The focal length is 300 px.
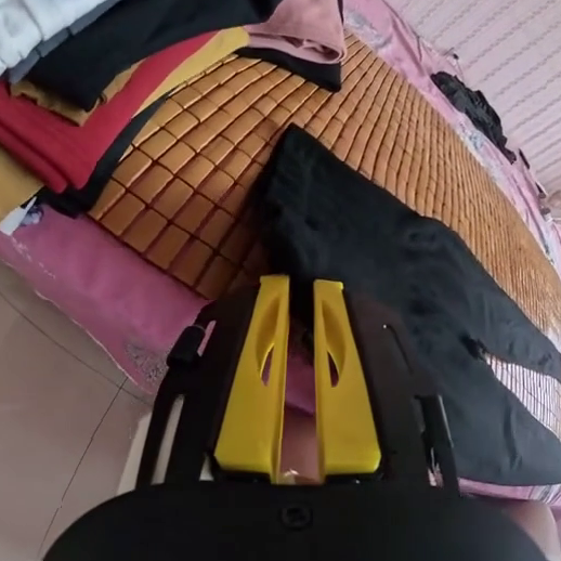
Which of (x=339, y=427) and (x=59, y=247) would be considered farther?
(x=59, y=247)

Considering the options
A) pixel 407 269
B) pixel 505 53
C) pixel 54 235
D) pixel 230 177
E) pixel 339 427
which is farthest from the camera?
pixel 505 53

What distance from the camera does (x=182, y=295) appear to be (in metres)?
0.256

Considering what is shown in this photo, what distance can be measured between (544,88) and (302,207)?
2202 mm

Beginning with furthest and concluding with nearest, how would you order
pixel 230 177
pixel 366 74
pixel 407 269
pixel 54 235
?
pixel 366 74 → pixel 407 269 → pixel 230 177 → pixel 54 235

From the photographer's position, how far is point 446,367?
0.373m

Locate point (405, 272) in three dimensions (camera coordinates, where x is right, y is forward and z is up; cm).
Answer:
(17.1, 39.4, 1.1)

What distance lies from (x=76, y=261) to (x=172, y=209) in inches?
3.96

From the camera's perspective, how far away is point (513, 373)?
50.0cm

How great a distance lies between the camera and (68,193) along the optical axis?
0.207 metres

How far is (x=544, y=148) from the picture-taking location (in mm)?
1521

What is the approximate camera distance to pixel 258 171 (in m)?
0.334

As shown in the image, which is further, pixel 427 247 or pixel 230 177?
pixel 427 247

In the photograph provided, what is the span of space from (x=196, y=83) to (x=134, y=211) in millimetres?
205

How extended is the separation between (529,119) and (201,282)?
2.365 metres

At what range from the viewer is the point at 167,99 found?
0.304 metres

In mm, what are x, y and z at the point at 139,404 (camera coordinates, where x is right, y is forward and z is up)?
(-342, 656, -294)

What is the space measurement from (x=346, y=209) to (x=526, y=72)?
208.0cm

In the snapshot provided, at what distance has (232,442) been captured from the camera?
0.212 ft

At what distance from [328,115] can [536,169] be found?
2246mm

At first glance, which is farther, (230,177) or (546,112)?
(546,112)

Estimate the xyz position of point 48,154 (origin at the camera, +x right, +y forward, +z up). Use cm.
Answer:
(-15.2, 15.5, 8.0)

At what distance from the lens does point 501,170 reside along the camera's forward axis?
3.270 ft
